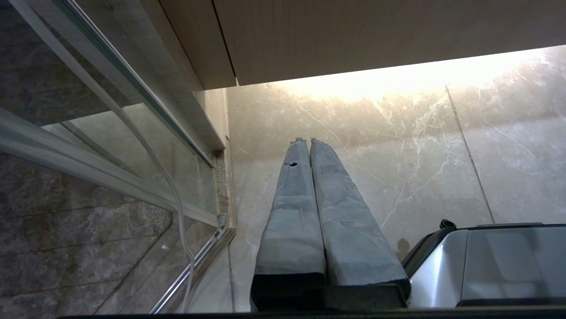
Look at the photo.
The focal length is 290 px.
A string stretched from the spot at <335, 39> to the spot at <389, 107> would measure 33.4cm.
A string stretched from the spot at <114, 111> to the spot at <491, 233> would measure 45.7cm.
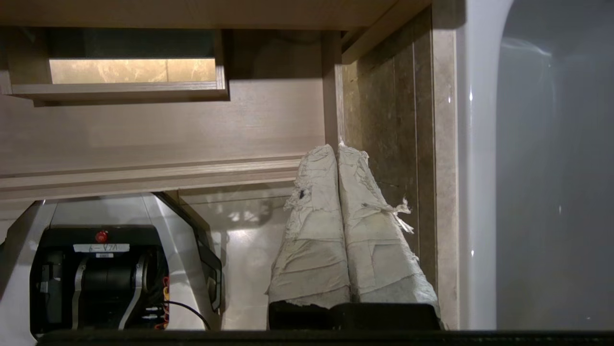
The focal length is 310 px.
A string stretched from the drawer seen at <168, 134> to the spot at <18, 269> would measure 46.8cm.
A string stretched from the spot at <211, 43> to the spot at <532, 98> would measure 63.0cm.
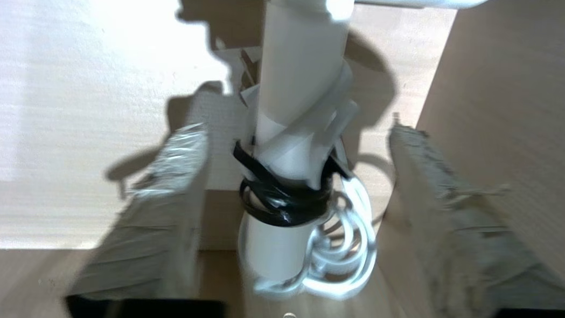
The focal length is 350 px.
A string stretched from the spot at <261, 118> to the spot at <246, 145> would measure 1.7cm.
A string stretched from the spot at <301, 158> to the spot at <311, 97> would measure 2.9cm.
